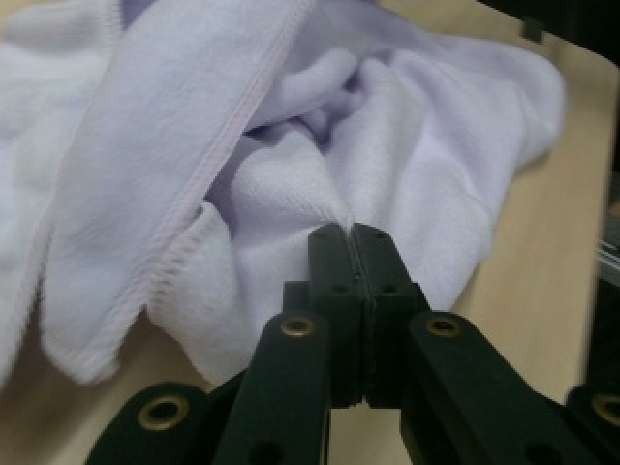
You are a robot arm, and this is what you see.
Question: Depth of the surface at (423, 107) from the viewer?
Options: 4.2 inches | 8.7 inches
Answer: 8.7 inches

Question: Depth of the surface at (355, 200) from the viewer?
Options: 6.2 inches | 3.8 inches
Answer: 6.2 inches

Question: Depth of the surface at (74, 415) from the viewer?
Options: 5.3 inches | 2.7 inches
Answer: 5.3 inches

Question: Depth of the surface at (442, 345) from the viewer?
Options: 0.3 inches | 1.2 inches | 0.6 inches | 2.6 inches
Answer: 2.6 inches

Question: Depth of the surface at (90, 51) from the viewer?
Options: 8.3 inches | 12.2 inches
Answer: 8.3 inches

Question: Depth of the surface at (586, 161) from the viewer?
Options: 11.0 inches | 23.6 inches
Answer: 11.0 inches

